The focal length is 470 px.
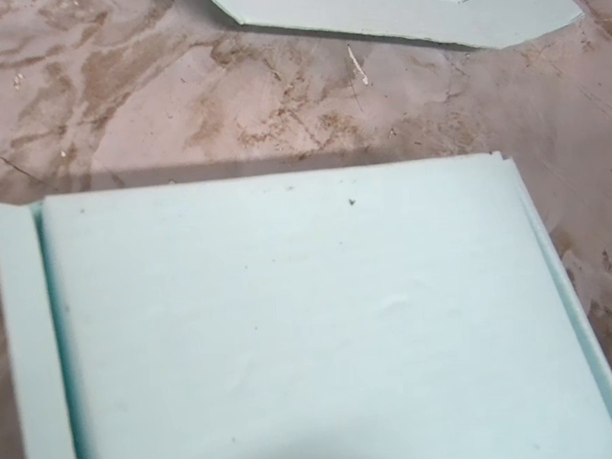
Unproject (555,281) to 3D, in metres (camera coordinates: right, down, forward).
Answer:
(0.071, 0.016, 0.167)

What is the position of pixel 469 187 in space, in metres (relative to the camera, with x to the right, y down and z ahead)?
(0.046, -0.011, 0.163)

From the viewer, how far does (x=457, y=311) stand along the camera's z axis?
0.459 feet

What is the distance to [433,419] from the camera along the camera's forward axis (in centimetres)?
12.1

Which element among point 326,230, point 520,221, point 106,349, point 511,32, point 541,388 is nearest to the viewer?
point 106,349

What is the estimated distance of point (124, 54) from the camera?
0.16 m

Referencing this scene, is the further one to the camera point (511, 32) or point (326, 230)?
point (511, 32)

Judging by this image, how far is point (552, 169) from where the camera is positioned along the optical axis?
0.27m

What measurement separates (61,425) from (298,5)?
18.3 cm

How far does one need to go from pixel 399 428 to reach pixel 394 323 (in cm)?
2.3

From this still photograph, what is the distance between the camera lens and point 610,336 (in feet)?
0.80

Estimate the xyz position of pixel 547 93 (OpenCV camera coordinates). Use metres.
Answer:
(0.119, -0.065, 0.297)

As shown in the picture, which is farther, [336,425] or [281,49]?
[281,49]

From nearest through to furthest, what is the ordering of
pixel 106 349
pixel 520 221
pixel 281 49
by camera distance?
pixel 106 349 → pixel 520 221 → pixel 281 49

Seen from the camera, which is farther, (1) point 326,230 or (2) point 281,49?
(2) point 281,49

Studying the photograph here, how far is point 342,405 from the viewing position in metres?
0.11

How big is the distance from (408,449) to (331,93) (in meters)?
0.14

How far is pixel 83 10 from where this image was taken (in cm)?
15.8

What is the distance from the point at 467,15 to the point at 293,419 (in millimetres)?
230

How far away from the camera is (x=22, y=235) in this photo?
8.2cm

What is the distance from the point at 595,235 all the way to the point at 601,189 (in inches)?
1.19

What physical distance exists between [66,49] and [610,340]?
0.25 meters

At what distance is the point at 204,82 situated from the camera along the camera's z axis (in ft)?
0.58
